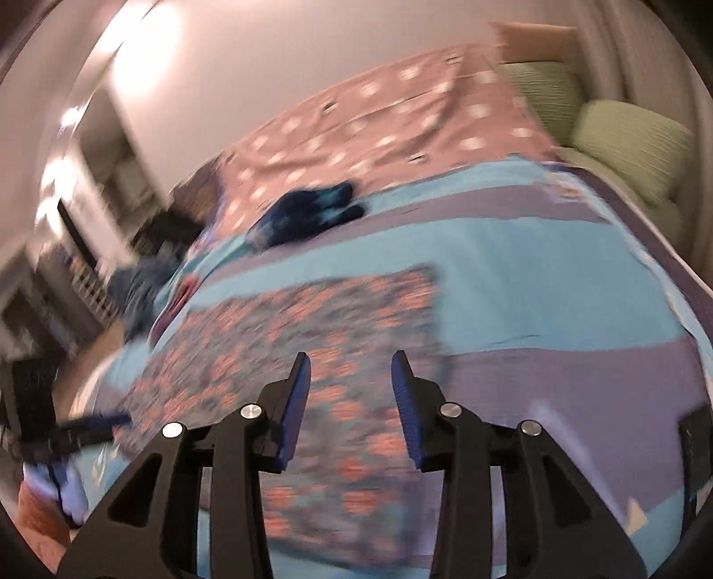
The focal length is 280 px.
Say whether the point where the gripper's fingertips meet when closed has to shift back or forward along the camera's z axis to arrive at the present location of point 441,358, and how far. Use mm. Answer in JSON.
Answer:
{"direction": "forward", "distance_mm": 81}

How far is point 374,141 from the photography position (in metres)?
0.95

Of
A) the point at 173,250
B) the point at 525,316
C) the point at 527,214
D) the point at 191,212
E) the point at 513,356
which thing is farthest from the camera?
the point at 191,212

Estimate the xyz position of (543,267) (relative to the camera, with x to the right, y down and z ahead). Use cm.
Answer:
(22.3, -2.7, 26.6)

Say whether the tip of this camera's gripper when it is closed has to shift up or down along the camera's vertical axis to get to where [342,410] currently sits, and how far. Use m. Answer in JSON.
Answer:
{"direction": "down", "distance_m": 0.055}

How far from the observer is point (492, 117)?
77.2 centimetres

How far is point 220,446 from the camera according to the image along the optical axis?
0.07m

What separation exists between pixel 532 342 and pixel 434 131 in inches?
35.93

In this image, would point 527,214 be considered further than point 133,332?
No

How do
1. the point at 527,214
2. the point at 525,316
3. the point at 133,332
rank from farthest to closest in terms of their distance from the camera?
the point at 133,332 → the point at 527,214 → the point at 525,316

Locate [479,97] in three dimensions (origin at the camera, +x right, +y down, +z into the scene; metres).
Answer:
(0.489, -0.746, 0.784)

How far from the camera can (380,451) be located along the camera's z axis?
15.9cm

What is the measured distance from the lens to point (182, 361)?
1.108ft

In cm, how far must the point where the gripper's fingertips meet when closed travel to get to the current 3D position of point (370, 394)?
8.2

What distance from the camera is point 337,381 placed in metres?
0.22

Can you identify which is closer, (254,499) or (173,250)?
(254,499)

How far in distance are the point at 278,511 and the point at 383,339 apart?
16.8 cm

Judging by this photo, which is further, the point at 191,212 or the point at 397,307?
the point at 191,212

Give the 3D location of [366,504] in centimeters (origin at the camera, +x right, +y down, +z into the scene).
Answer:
(0.8, 13.2, 13.1)

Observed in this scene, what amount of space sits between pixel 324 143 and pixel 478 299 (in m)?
1.06

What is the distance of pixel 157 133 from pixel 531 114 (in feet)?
7.29

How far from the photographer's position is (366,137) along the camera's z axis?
983 mm

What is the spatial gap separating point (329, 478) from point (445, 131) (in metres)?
1.04

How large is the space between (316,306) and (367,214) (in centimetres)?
36.2

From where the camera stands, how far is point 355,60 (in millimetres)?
951

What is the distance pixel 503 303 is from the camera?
0.779ft

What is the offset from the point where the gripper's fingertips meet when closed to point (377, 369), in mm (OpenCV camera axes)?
(18, 28, 87)
